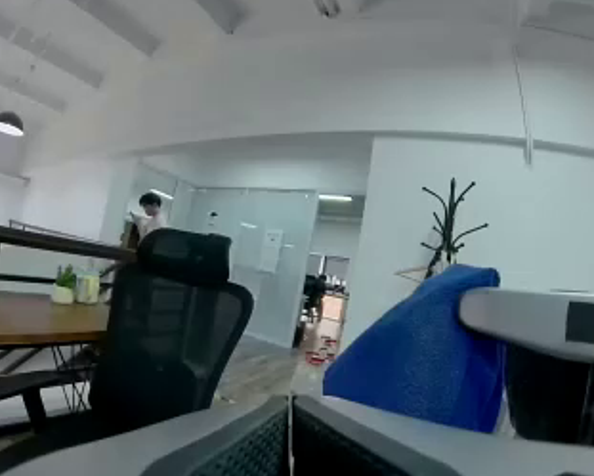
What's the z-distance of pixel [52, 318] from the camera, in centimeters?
86.2 centimeters.

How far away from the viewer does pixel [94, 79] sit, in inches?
155.1 inches.

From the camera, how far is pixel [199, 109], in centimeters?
283.3 centimeters.

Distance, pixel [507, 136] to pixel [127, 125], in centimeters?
416.1 centimeters.

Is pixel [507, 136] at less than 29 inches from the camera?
No.

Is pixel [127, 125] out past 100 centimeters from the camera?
Yes.

